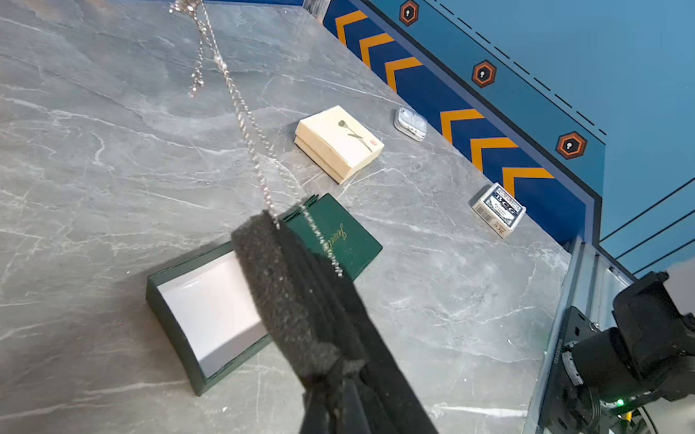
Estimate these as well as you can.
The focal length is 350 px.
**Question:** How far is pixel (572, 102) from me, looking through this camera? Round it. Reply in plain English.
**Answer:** Pixel (572, 102) sits about 24 in away.

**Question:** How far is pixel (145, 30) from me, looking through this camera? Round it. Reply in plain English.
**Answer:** Pixel (145, 30) sits about 18 in away.

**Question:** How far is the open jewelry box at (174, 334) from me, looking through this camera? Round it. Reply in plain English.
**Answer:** The open jewelry box at (174, 334) sits about 10 in away.

